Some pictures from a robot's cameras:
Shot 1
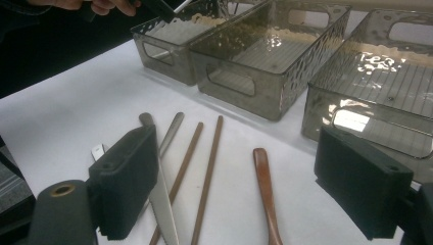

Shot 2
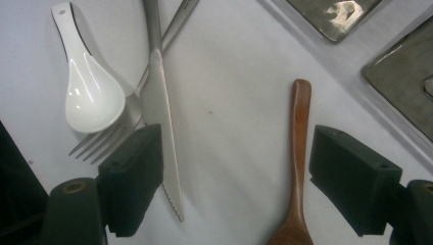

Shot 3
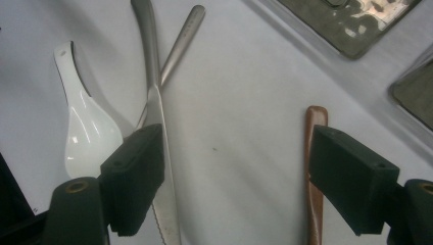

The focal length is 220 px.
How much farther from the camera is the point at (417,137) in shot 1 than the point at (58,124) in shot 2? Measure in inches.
3
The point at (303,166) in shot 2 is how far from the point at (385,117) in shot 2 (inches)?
4
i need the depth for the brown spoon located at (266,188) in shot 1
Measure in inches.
9
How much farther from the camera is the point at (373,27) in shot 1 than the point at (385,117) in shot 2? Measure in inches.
7
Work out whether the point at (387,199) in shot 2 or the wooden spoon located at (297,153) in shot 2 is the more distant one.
wooden spoon located at (297,153) in shot 2
